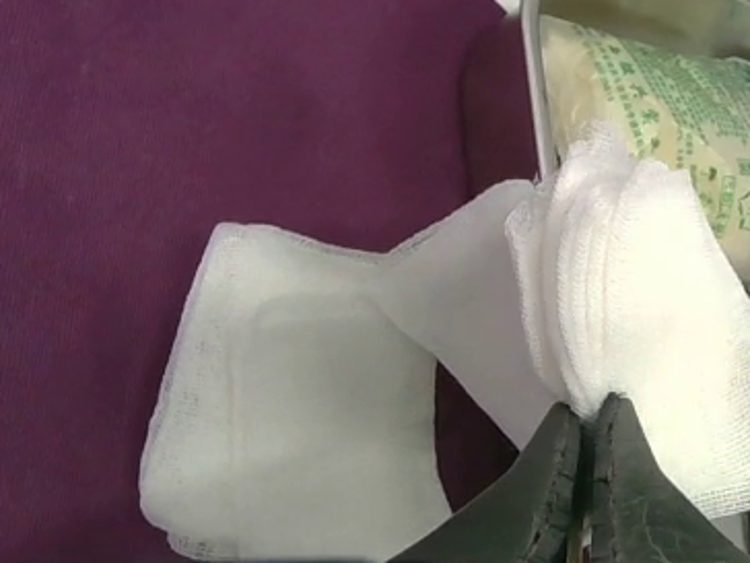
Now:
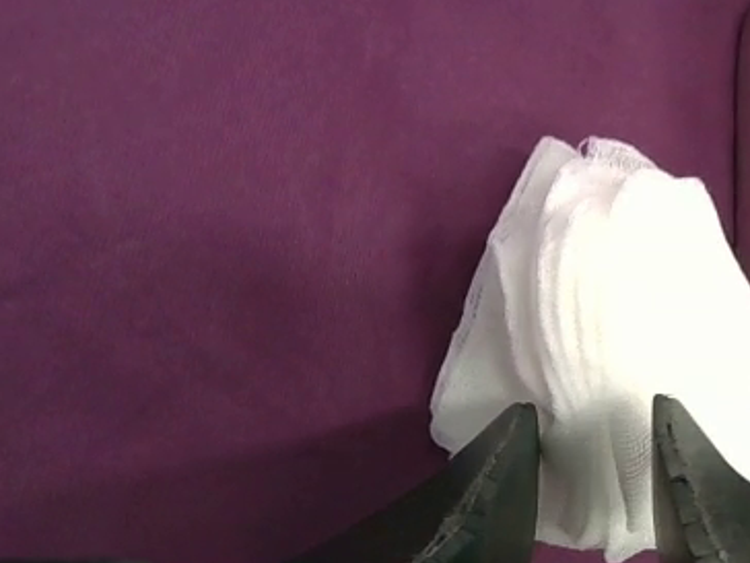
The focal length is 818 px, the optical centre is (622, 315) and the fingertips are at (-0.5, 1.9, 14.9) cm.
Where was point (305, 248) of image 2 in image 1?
out of view
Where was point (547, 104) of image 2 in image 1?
[240, 186]
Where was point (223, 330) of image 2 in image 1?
out of view
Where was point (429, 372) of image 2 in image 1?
[131, 460]
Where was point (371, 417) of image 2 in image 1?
[70, 512]
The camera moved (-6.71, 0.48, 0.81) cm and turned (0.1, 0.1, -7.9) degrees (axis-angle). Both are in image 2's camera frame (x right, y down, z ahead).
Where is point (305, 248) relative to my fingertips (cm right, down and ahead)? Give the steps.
Same point in image 1: out of view, so can't triangulate
Depth by eye ≈ 14.3 cm
Right of the camera = (x - centre x) * depth / focal length = (305 - 622) * 14.3 / 818 = -5.5 cm
Down from the camera = (y - centre y) * depth / focal length = (248 - 315) * 14.3 / 818 = -1.2 cm
From the fingertips = (right, down, depth) - fingertips = (-5.5, -1.2, 14.3) - (-0.5, 1.9, 14.9) = (-5.0, -3.1, -0.6) cm
If I closed now, would that point be between the fingertips? no
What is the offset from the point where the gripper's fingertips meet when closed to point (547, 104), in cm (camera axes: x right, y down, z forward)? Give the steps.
Same point in image 1: (240, 186)
Lens distortion: small
Without the rotation = (240, 186) rotated by (-0.1, -0.1, 7.9) degrees = (260, 136)
Disparity in x = 260 - 547 = -287 px
Pixels from centre = 260 - 622 = -362 px
Depth = (focal length * move right - pixels from centre * move ahead) / disparity = (818 * (-6.71) - (-362) * 0.81) / (-287) = (-5488.78 - (-293.22)) / (-287) = -5195.56 / (-287) = 18.1 cm
Right of the camera = (x - centre x) * depth / focal length = (547 - 622) * 18.1 / 818 = -1.7 cm
Down from the camera = (y - centre y) * depth / focal length = (104 - 315) * 18.1 / 818 = -4.7 cm
From the fingertips = (right, down, depth) - fingertips = (-1.7, -4.7, 18.1) - (-0.5, 1.9, 14.9) = (-1.2, -6.6, 3.2) cm
If I closed now, would that point be between the fingertips? no
